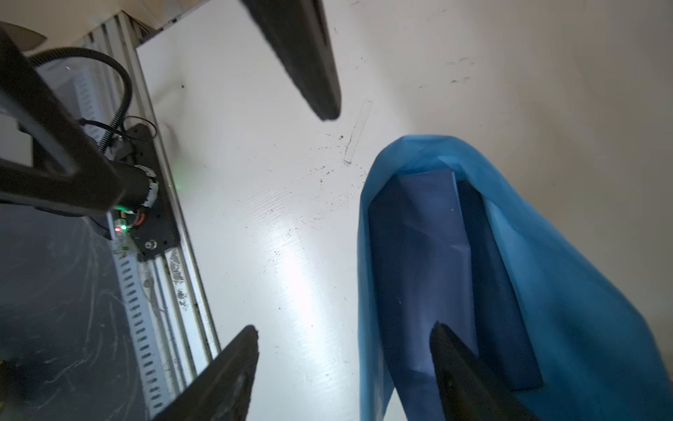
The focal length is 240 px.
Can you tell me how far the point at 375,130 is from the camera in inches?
12.53

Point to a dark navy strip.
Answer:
(487, 292)

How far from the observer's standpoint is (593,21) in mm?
286

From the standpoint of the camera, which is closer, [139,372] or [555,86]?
[555,86]

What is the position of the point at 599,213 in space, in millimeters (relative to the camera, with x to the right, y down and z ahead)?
(290, 7, 263)

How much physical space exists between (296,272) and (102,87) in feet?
1.565

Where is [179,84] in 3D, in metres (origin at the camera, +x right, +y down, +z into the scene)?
(-0.268, -0.190, 0.391)

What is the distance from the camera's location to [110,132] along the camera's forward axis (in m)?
0.381

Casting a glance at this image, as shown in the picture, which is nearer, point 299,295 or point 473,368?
point 473,368

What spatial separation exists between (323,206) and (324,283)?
0.313 ft

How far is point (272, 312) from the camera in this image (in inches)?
12.56

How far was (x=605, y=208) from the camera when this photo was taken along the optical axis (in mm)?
263

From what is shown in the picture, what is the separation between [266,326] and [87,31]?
0.603 meters

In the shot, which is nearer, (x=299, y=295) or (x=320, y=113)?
(x=320, y=113)

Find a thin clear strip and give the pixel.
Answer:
(358, 133)

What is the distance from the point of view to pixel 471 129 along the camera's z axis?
297 millimetres

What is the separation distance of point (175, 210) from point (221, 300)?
0.150 metres

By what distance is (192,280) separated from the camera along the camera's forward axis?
1.135ft

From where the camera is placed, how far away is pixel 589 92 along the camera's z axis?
278mm
